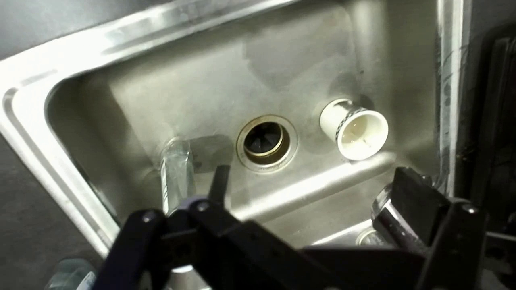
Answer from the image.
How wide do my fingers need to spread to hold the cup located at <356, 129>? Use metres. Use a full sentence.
The cup located at <356, 129> is approximately 0.115 m in width.
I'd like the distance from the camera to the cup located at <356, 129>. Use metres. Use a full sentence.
The image puts the cup located at <356, 129> at a depth of 0.491 m.
